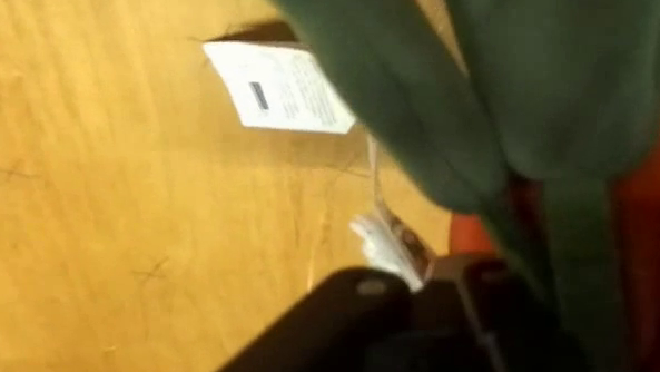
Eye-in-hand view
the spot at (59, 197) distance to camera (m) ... 0.29
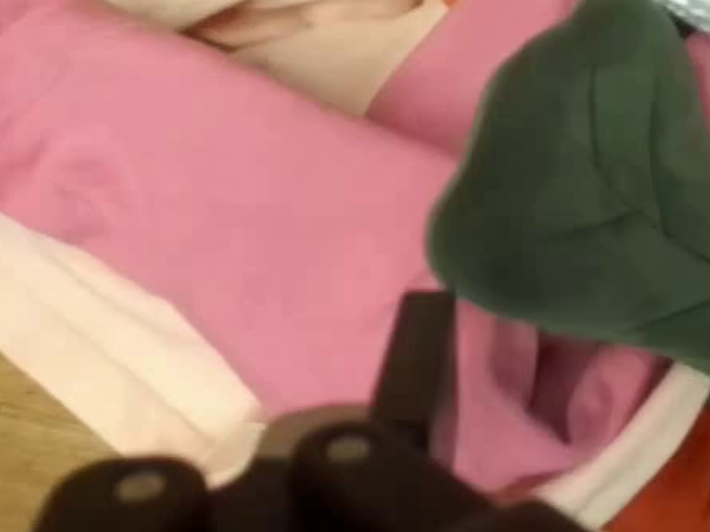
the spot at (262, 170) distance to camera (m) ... 0.29
